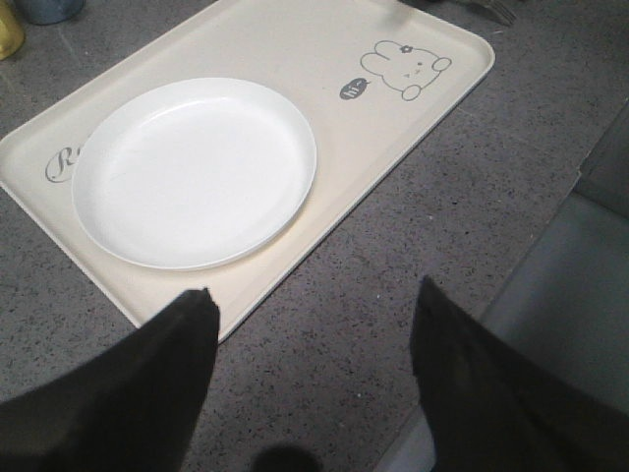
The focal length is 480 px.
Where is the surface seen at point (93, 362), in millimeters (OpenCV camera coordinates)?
(-37, 24, 80)

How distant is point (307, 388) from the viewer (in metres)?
0.290

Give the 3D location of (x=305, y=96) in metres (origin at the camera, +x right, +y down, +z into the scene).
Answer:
(-0.009, -0.104, 0.427)

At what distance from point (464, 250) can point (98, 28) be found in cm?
42.9

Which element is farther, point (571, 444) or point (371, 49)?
point (371, 49)

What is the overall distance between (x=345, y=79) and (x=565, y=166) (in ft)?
0.644

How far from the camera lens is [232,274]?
33.3 cm

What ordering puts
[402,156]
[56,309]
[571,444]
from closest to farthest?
[571,444] < [56,309] < [402,156]

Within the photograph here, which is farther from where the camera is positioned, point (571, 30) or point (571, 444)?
point (571, 30)

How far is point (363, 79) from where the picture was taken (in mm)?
435

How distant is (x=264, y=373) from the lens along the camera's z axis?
0.974 ft

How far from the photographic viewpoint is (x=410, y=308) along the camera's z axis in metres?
0.315

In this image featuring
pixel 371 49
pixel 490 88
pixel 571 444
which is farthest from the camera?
pixel 371 49

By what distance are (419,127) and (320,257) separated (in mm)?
144

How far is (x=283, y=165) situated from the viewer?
0.380 metres

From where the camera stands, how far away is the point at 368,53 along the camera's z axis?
0.454 metres

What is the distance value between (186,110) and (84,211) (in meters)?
0.124

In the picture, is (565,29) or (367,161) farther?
(565,29)

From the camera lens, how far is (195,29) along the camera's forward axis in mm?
486

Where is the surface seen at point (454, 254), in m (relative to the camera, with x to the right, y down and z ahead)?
(0.097, 0.028, 0.335)

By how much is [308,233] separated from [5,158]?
262 mm

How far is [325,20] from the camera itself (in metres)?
0.487

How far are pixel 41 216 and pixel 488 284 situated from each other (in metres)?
0.326
